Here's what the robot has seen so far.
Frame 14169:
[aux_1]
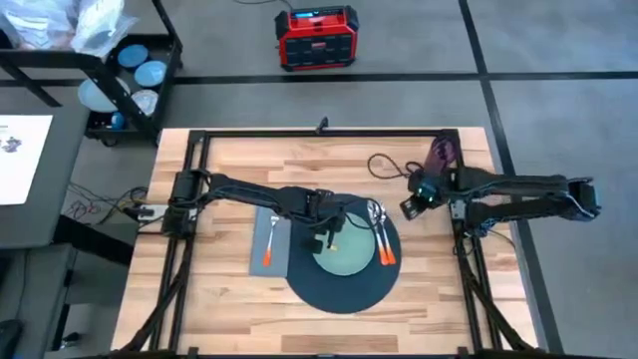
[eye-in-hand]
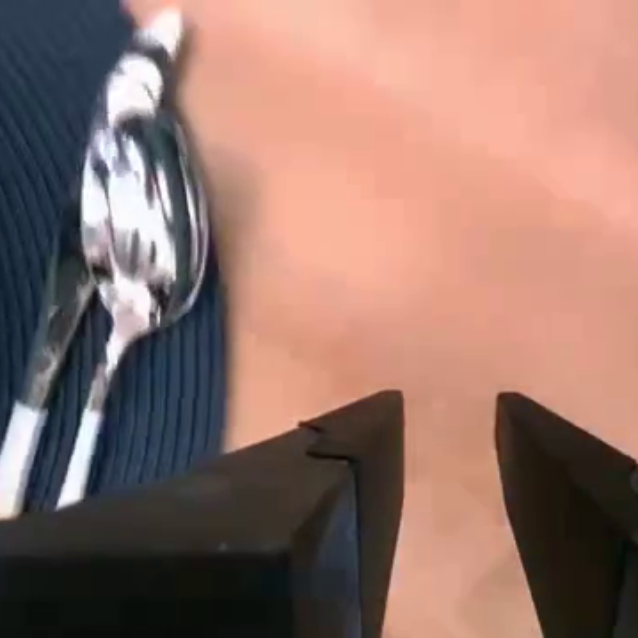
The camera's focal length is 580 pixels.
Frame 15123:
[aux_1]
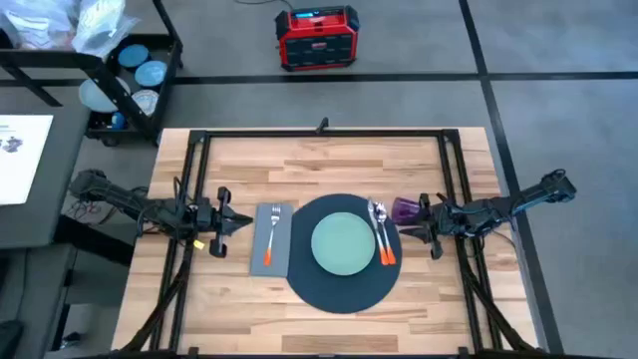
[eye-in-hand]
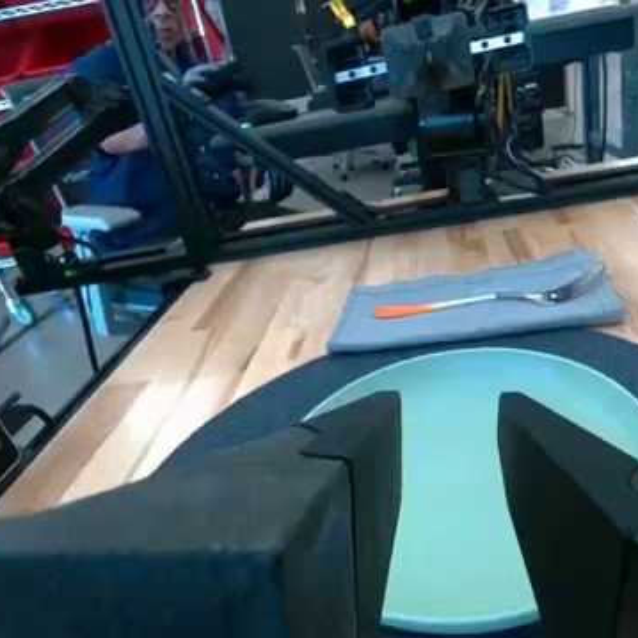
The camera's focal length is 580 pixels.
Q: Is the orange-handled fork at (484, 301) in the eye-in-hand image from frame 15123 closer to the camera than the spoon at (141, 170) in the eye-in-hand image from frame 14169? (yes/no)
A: No.
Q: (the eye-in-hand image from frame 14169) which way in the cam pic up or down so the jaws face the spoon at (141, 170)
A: Up.
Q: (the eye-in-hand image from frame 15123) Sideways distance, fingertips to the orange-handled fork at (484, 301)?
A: Right: 6.2 cm.
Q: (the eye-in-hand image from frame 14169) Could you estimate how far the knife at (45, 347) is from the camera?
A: 18.8 cm.
